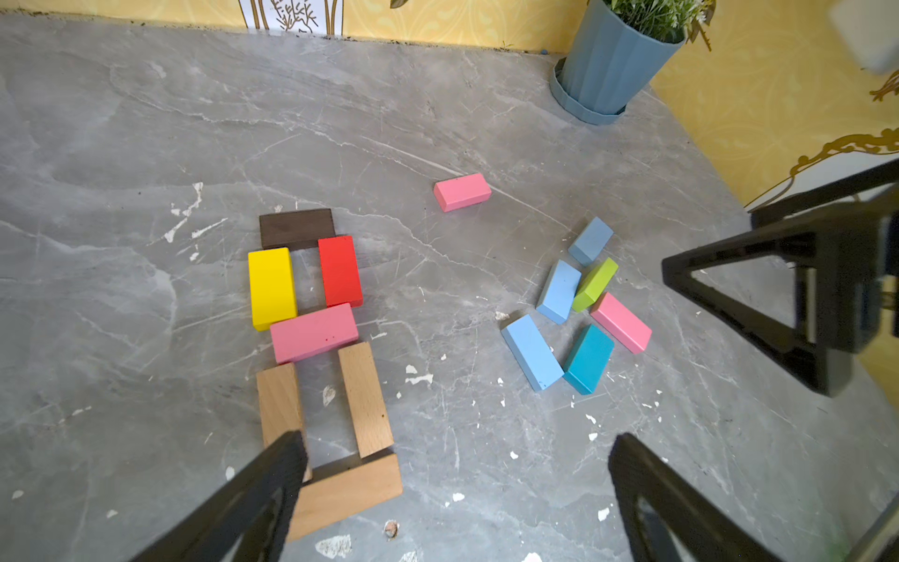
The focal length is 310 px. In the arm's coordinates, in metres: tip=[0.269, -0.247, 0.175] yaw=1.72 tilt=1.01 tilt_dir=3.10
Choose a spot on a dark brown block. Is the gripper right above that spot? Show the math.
Dark brown block: at (296, 228)
Spot straight below the gripper: (389, 455)
Error right in the image ≈ -0.097 m
Error up in the image ≈ 0.164 m
Image right, in the arm's axes = (cos(yaw), sin(yaw)) = (cos(1.72), sin(1.72)) = (-0.149, 0.989)
Image up, in the arm's axes = (-sin(yaw), cos(yaw)) = (-0.989, -0.149)
Move = error right * image right + error up * image up = -0.097 * (-0.149, 0.989) + 0.164 * (-0.989, -0.149) = (-0.148, -0.120) m
New position = tip + move = (0.269, -0.247) + (-0.148, -0.120) = (0.121, -0.367) m
Distance to move = sqrt((-0.148)^2 + (-0.120)^2) = 0.191 m
Lined up (within 0.02 m)? 0.191 >= 0.02, so no
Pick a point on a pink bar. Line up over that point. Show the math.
Pink bar: at (314, 331)
Spot straight below the gripper: (389, 455)
Error right in the image ≈ -0.065 m
Error up in the image ≈ 0.080 m
Image right, in the arm's axes = (cos(yaw), sin(yaw)) = (cos(1.72), sin(1.72)) = (-0.149, 0.989)
Image up, in the arm's axes = (-sin(yaw), cos(yaw)) = (-0.989, -0.149)
Move = error right * image right + error up * image up = -0.065 * (-0.149, 0.989) + 0.080 * (-0.989, -0.149) = (-0.069, -0.076) m
New position = tip + move = (0.269, -0.247) + (-0.069, -0.076) = (0.200, -0.323) m
Distance to move = sqrt((-0.069)^2 + (-0.076)^2) = 0.103 m
Lined up before the move (within 0.02 m)? 0.103 >= 0.02, so no
